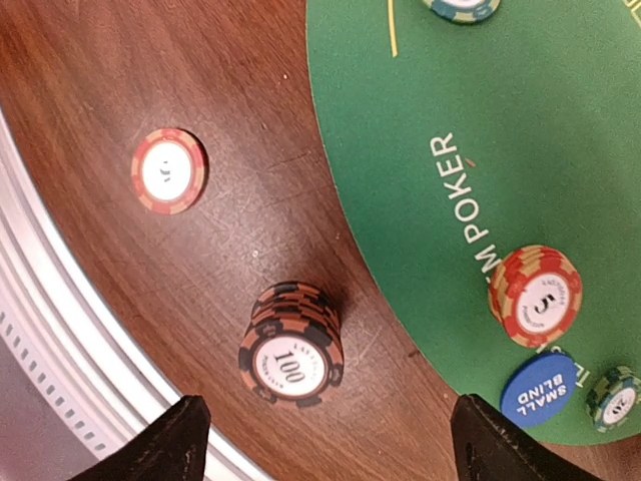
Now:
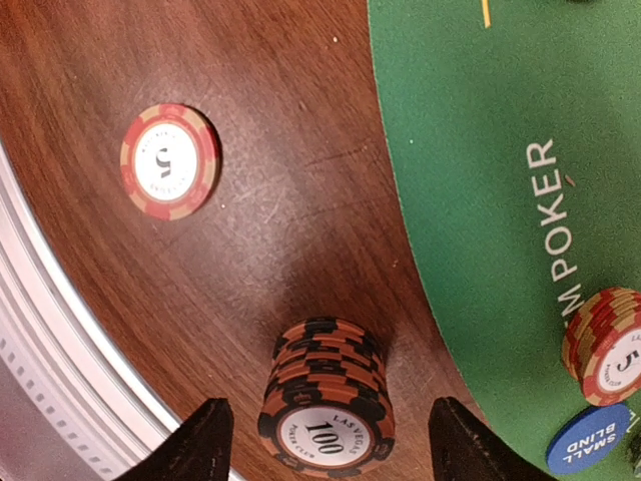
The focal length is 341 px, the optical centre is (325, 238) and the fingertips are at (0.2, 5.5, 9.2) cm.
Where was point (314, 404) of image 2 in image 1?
[278, 334]
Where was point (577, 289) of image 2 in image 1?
[492, 248]
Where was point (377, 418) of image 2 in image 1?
[326, 344]
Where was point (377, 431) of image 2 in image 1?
[328, 357]
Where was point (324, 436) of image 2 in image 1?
[288, 364]
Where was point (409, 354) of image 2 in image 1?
[358, 310]
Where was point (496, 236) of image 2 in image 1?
[413, 210]
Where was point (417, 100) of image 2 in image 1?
[343, 115]
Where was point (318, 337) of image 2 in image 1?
[283, 294]
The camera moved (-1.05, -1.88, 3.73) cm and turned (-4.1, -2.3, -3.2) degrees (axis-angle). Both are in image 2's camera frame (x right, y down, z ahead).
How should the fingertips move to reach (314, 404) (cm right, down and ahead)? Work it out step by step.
Match in image 1: (278, 334)
Lens distortion: too large to triangulate
Estimated depth ≈ 8.1 cm
Right of the camera ≈ -0.3 cm
Down from the camera ≈ 4.3 cm
From the fingertips = (right, down, depth) − fingertips = (-0.3, 4.3, 8.1) − (0.2, 5.5, 9.2) = (-0.5, -1.2, -1.1) cm
Would closing now pinch that exact spot? maybe
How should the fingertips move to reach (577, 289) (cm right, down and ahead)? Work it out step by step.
Match in image 1: (492, 248)
Lens distortion: too large to triangulate
Estimated depth ≈ 9.6 cm
Right of the camera ≈ 8.8 cm
Down from the camera ≈ 1.8 cm
From the fingertips = (right, down, depth) − fingertips = (8.8, 1.8, 9.6) − (0.2, 5.5, 9.2) = (8.6, -3.7, 0.4) cm
Would closing now pinch that exact spot? no
